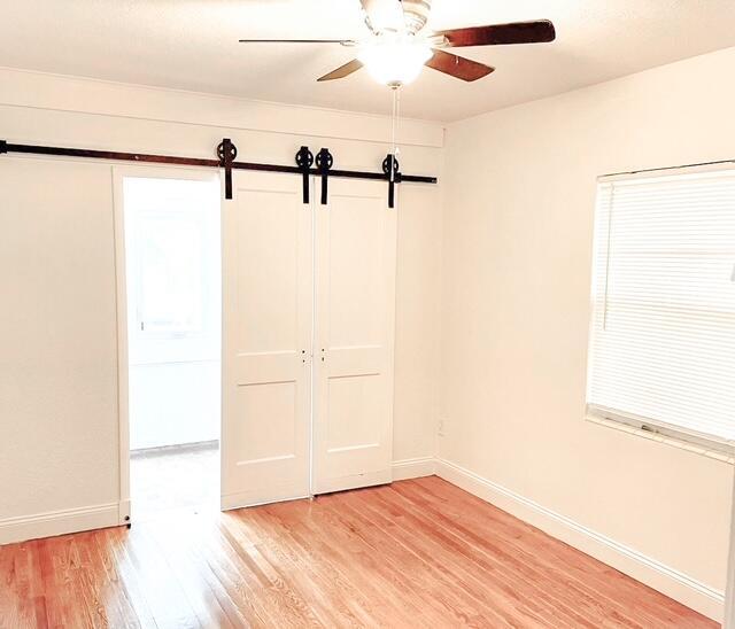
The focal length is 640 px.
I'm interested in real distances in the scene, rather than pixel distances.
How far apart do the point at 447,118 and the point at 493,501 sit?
2573 mm

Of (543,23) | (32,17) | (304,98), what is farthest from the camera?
(304,98)

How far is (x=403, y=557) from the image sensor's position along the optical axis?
346 cm

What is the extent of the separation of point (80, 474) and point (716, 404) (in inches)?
131

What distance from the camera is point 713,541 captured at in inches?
113

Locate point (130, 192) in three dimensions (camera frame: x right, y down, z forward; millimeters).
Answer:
(-1908, -984, 5168)

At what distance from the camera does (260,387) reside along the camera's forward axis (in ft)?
13.4

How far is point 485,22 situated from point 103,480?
312 cm

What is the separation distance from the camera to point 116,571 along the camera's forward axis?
3221 millimetres

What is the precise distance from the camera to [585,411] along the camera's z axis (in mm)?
3506

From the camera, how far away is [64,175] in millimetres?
3494

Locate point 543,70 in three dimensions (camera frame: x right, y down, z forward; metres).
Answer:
(0.86, -1.19, 3.13)

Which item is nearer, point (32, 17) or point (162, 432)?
point (32, 17)

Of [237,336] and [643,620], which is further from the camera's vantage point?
[237,336]

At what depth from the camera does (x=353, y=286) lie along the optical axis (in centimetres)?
432

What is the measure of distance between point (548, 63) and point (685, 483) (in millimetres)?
2065

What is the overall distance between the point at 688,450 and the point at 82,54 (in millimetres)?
3372

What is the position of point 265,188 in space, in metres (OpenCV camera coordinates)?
(-0.63, -0.78, 4.00)

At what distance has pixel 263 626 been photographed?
277 cm

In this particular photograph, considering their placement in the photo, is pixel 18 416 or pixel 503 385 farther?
pixel 503 385

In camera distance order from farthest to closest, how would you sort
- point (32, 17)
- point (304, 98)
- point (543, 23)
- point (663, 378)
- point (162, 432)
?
point (162, 432), point (304, 98), point (663, 378), point (32, 17), point (543, 23)

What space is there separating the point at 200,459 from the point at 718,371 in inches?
150

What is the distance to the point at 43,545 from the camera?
3.47 m
